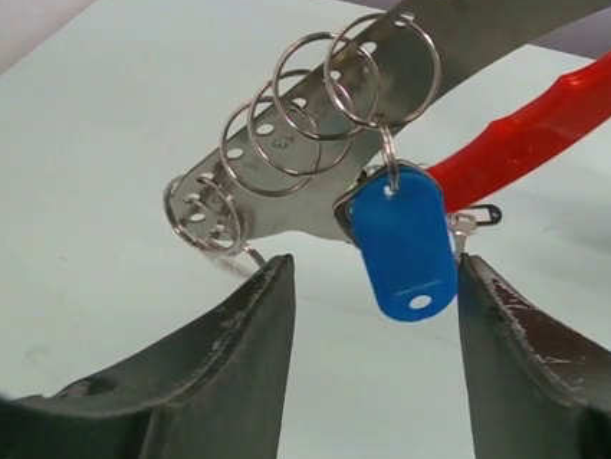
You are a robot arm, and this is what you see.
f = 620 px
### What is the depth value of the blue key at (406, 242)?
0.152 m

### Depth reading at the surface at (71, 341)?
0.511 m

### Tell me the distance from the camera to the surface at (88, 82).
0.714 m

